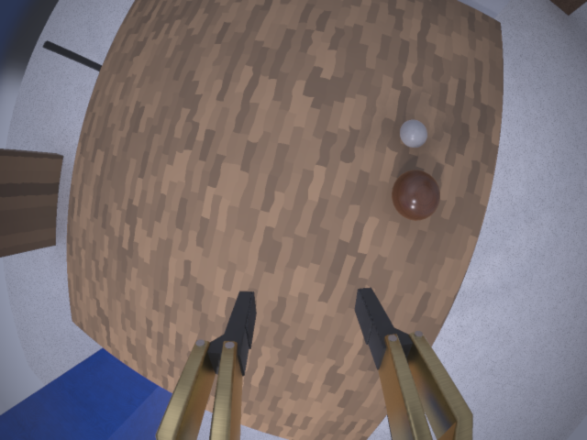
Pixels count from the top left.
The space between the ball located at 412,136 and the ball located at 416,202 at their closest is 1.4 inches.
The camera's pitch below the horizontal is 80°.
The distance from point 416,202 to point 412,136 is 3.9 inches.
